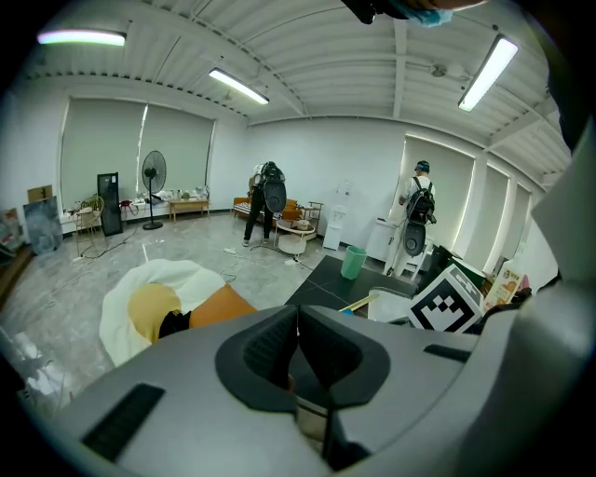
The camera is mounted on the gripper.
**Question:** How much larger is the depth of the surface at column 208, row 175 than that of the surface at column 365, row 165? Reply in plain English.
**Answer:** I'd say 0.89 m.

